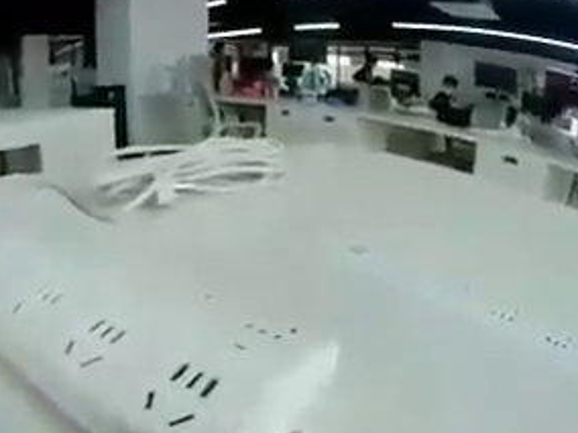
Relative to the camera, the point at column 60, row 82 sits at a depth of 4.6 m.
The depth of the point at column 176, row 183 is 0.4 m.
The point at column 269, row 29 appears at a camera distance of 5.1 m.
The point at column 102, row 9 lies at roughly 4.4 m from the camera.
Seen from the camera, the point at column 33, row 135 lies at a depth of 1.8 m.
